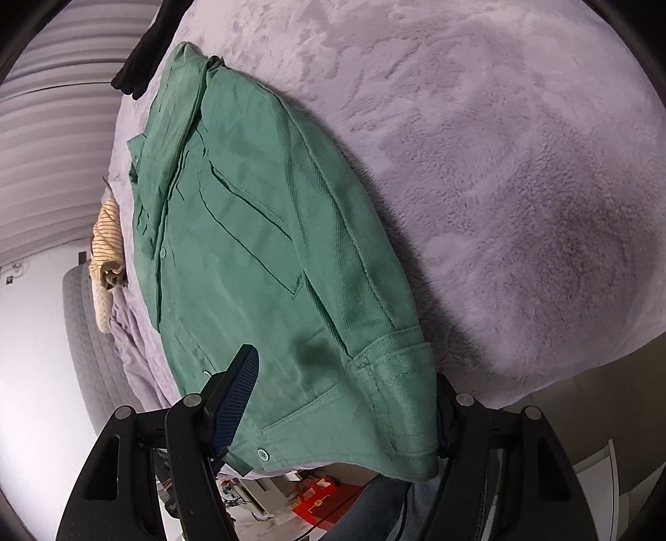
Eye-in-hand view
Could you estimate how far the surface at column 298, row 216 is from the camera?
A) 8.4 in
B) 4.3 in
B
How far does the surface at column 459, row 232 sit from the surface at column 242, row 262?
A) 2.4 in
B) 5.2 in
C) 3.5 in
B
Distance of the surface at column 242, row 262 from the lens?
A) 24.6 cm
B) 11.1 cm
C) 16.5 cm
C
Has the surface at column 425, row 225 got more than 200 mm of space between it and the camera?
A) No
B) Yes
A
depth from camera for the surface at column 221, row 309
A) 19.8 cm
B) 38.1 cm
A
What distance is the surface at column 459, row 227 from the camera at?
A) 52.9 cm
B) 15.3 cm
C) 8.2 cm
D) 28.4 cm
C
